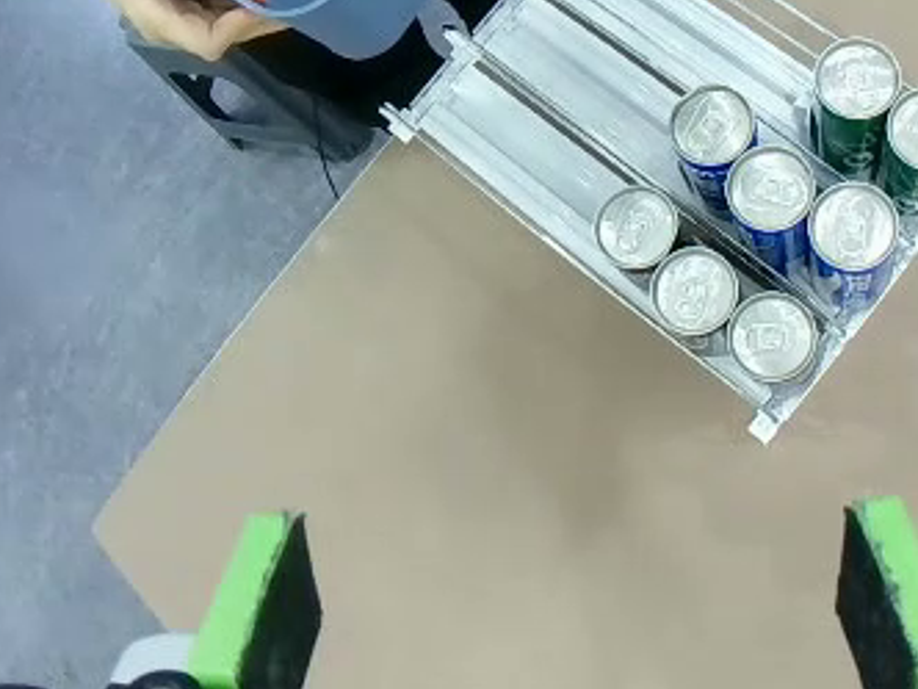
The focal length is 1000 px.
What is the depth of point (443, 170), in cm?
76.8
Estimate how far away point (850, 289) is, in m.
0.59
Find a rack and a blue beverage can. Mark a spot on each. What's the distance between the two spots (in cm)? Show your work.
Rack: at (548, 109), depth ≈ 75.9 cm
Blue beverage can: at (770, 181), depth ≈ 56.2 cm
Gap in the image plane ≈ 14.6 cm
Depth gap = 75.9 − 56.2 = 19.7 cm
Total distance = √(gap in the image plane² + depth gap²) = √(14.6² + 19.7²) = 24.5 cm
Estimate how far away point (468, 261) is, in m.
0.74
